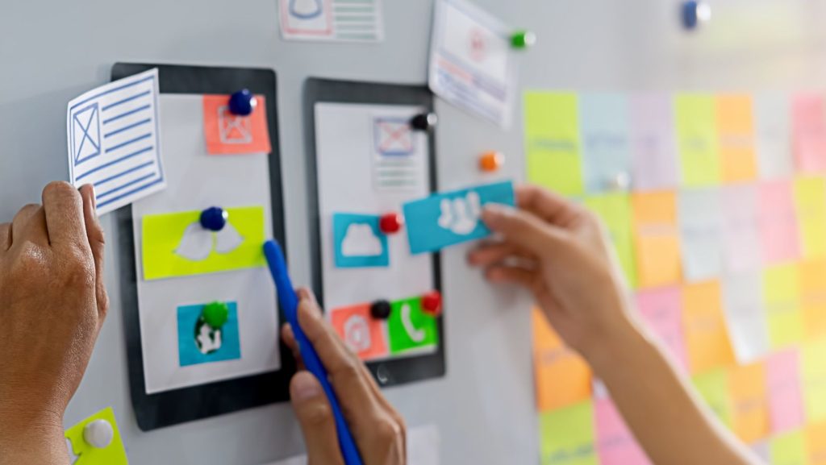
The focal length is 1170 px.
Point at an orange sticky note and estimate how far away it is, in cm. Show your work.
Location: (556, 369)
Edges: (536, 309), (570, 404)
Size in pixels = √((570 − 536)² + (404 − 309)²) = 101 px
Actual size ≈ 8.5 cm
Depth = focal length × actual size / size in pixels = 1170 × 8.5 / 101 = 98.5 cm
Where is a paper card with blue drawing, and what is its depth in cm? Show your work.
Location: (117, 140)
Edges: (109, 211), (123, 79)
Size in pixels = √((123 − 109)² + (211 − 79)²) = 133 px
Actual size ≈ 8.6 cm
Depth = focal length × actual size / size in pixels = 1170 × 8.6 / 133 = 75.7 cm
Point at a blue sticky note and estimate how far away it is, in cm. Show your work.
Location: (452, 217)
Edges: (407, 235), (513, 190)
Size in pixels = √((513 − 407)² + (235 − 190)²) = 115 px
Actual size ≈ 9.0 cm
Depth = focal length × actual size / size in pixels = 1170 × 9.0 / 115 = 91.6 cm
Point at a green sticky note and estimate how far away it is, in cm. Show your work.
Location: (201, 244)
Edges: (143, 250), (264, 238)
Size in pixels = √((264 − 143)² + (250 − 238)²) = 122 px
Actual size ≈ 8.3 cm
Depth = focal length × actual size / size in pixels = 1170 × 8.3 / 122 = 79.6 cm
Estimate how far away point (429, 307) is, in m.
0.903
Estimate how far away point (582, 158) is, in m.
1.004
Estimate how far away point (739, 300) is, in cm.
112.1
